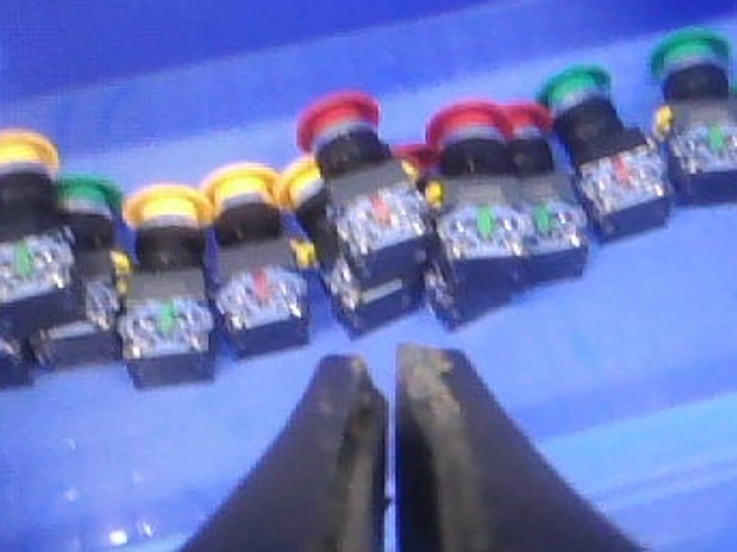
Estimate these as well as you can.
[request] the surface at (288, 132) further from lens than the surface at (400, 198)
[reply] yep
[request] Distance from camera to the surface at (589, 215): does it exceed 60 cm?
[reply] nope
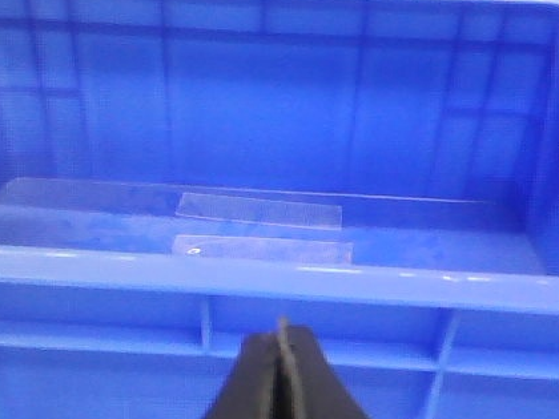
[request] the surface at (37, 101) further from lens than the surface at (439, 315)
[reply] yep
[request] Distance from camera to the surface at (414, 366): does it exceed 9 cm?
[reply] yep
